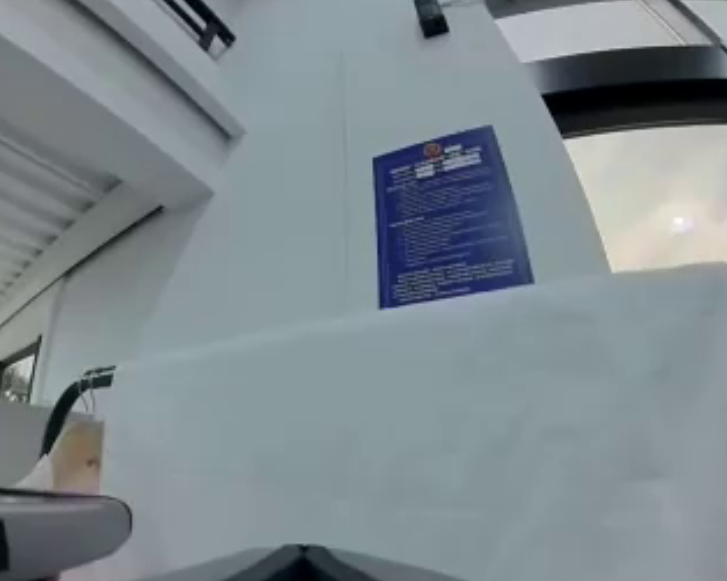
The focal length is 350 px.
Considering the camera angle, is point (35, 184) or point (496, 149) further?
point (35, 184)

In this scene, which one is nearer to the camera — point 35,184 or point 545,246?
point 545,246

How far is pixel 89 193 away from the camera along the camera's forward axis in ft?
4.685

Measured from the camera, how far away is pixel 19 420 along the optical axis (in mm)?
739

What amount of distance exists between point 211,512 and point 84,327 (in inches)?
62.00

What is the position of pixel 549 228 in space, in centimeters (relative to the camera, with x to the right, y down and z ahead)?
(35.4, -12.9, 65.7)

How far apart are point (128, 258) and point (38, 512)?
1.540 meters

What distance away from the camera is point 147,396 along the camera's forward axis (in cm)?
27.6

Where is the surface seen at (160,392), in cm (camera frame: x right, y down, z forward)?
(-18.1, 8.5, 27.1)

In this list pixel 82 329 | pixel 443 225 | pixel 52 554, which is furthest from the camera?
pixel 82 329

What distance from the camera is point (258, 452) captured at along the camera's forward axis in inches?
8.33

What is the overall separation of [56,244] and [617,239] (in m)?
2.550

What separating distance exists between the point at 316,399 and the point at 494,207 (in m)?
0.630

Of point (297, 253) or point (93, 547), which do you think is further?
point (297, 253)

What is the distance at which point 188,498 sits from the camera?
21.4 centimetres

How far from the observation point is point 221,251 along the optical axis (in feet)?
3.390

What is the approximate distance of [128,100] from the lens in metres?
0.925

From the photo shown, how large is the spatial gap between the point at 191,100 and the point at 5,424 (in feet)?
4.152

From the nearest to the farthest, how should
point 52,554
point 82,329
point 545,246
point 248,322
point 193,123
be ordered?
1. point 52,554
2. point 545,246
3. point 248,322
4. point 193,123
5. point 82,329

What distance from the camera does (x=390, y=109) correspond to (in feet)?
3.183

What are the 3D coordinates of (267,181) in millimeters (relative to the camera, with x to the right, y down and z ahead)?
(-288, -344, 1072)

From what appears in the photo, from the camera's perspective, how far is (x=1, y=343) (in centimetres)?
216.2

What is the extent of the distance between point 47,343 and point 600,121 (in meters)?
2.660
